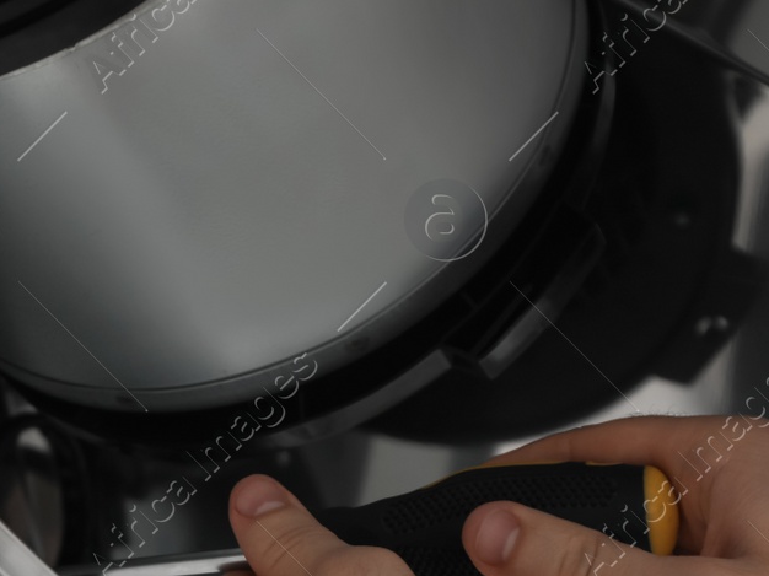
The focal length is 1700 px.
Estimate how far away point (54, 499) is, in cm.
61.4
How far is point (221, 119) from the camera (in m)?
0.475
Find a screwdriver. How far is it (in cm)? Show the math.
Position in the image: (446, 515)
Edges: (63, 574), (677, 491)
Span in the image = sqrt((677 - 63)^2 + (574 - 491)^2) = 620 px
Actual span: about 18.7 cm
Distance from the camera = focal length * actual span / span in the image = 1700 * 18.7 / 620 = 51.3 cm
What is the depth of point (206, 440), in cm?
57.1
